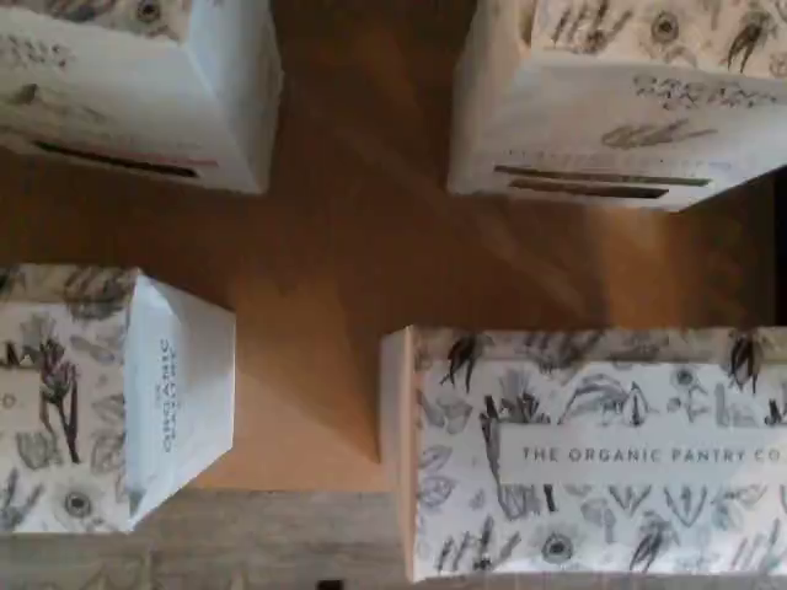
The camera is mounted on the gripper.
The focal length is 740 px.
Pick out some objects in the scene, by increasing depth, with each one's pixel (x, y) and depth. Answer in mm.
1. white patterned box: [117, 385], 176 mm
2. white patterned box: [605, 451], 185 mm
3. white patterned box: [178, 90], 228 mm
4. white patterned box: [672, 105], 237 mm

